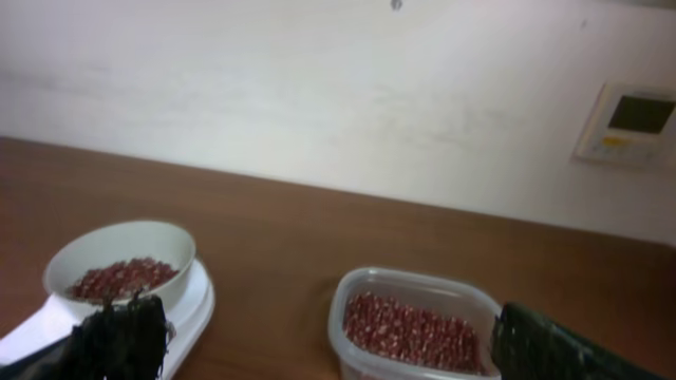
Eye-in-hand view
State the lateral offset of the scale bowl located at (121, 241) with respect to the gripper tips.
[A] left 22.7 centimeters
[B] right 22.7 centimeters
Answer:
A
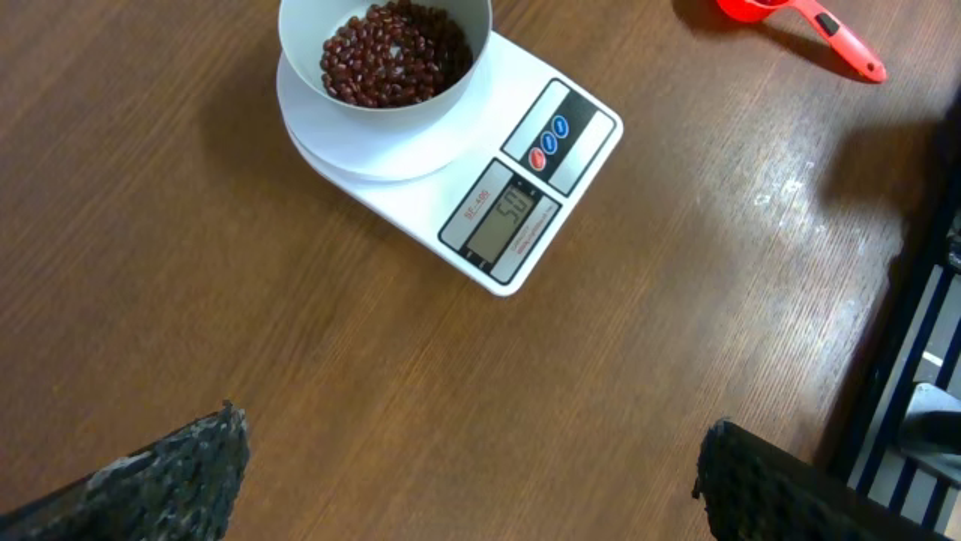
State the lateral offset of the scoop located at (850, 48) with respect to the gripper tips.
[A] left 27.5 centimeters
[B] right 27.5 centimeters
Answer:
B
